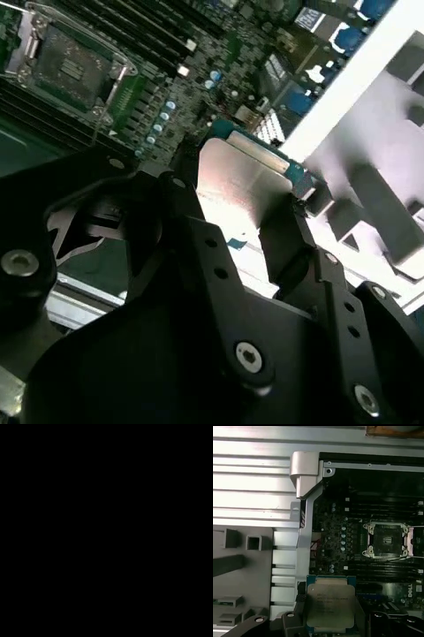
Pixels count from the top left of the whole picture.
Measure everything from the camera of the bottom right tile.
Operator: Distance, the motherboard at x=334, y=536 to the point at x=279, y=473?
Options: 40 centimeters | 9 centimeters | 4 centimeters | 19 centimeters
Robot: 19 centimeters
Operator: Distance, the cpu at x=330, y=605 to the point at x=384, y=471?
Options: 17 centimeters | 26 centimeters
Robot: 17 centimeters
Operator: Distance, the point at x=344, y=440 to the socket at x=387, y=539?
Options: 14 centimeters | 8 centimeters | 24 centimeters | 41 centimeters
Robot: 24 centimeters
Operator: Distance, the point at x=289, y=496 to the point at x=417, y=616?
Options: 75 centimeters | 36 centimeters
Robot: 36 centimeters
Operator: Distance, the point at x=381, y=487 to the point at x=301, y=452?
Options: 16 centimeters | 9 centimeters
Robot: 16 centimeters
